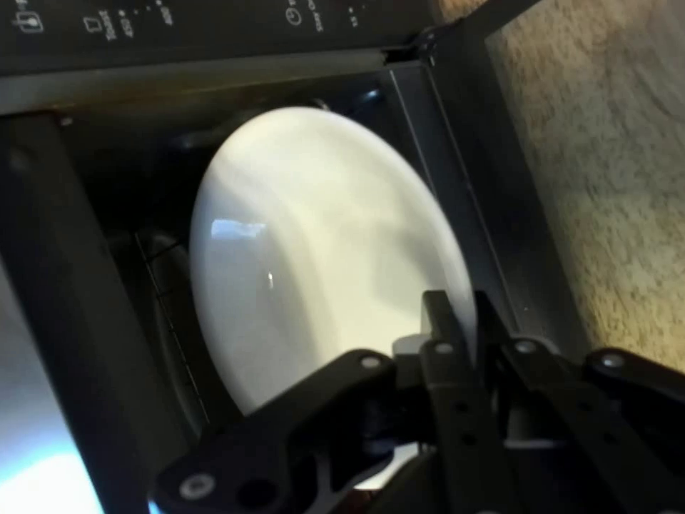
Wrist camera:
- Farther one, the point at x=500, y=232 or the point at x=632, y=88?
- The point at x=500, y=232 is deeper.
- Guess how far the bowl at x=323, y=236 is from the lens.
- 19.8 cm, roughly.
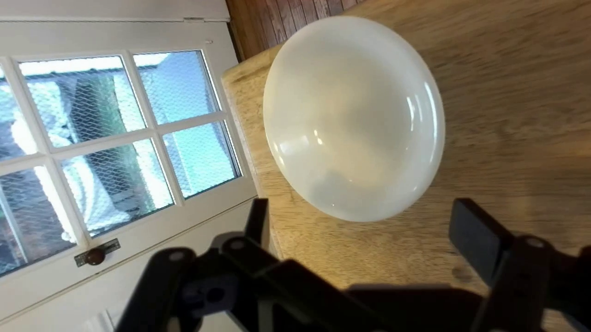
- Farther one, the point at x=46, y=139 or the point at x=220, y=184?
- The point at x=220, y=184 is deeper.
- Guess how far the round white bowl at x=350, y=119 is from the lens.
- 23.9 cm, roughly.
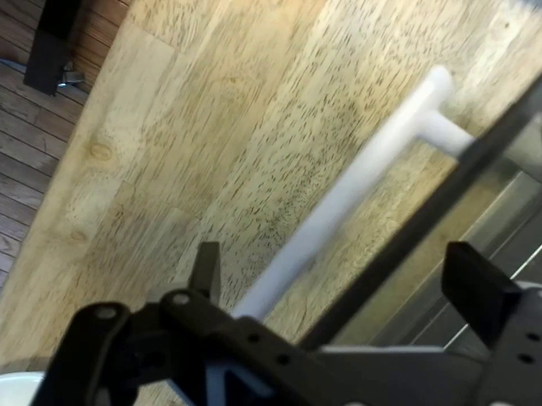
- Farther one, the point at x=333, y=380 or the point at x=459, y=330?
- The point at x=459, y=330 is deeper.
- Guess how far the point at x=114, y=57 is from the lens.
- 27.1 cm, roughly.
